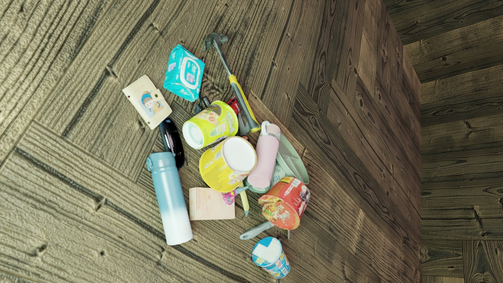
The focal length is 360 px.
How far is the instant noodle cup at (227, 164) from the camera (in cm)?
97.7
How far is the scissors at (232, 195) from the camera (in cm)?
104.2
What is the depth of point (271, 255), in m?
1.067
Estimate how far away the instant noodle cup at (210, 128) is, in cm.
97.2
